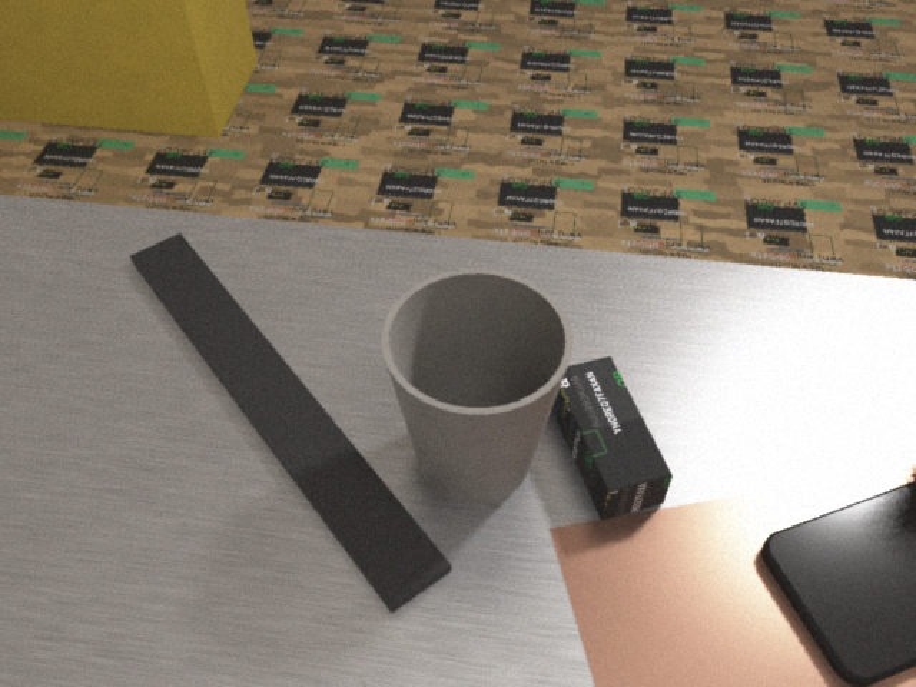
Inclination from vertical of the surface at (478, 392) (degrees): 8 degrees
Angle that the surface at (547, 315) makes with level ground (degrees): 82 degrees
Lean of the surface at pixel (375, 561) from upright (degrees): 90 degrees
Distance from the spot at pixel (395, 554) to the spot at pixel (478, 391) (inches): 4 inches
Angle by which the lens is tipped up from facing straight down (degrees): 40 degrees
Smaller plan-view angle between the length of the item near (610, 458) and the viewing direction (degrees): 16 degrees
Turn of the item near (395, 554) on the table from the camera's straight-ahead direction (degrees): 37 degrees
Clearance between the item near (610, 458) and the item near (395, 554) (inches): 3 inches
